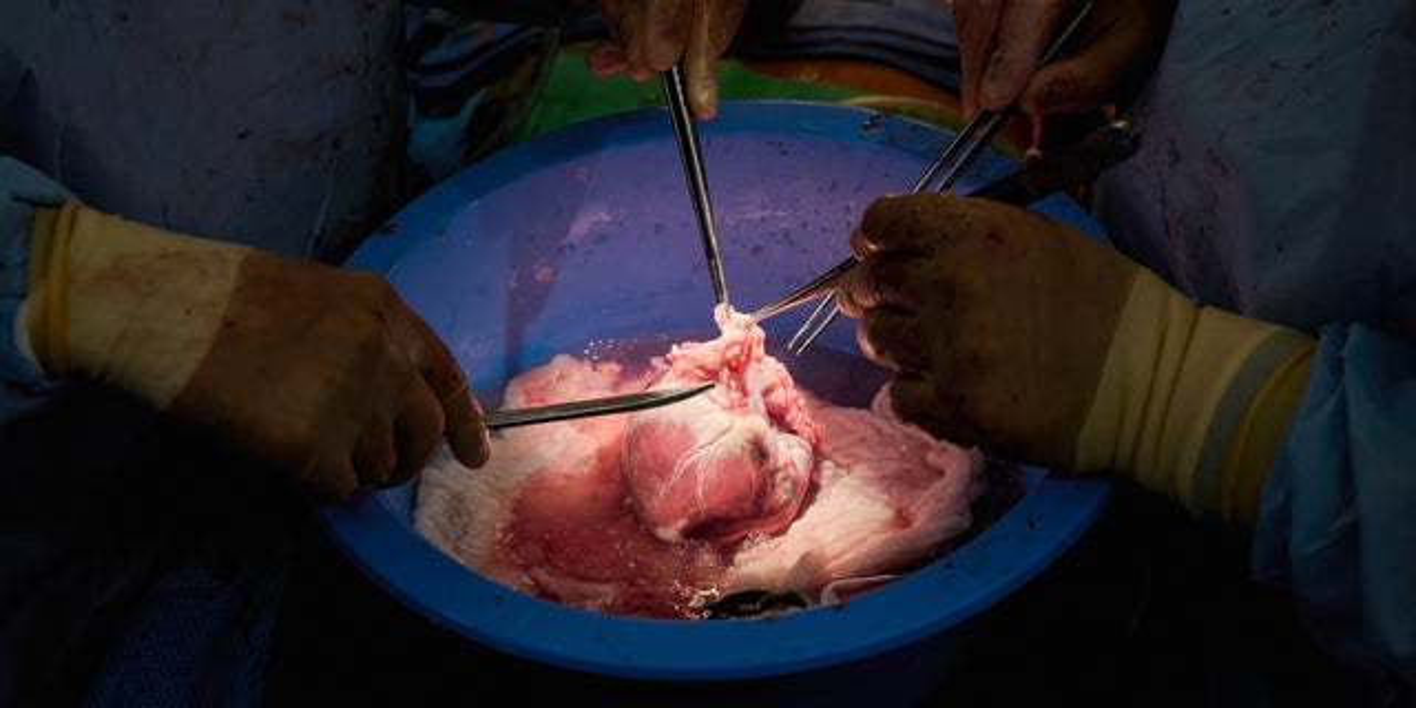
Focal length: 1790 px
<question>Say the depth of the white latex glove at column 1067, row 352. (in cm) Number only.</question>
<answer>76.2</answer>
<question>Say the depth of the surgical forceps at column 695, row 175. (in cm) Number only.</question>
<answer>86.8</answer>
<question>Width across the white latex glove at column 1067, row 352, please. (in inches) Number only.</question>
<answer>3.8</answer>
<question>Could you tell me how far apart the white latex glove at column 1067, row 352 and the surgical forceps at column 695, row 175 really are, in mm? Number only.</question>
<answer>209</answer>
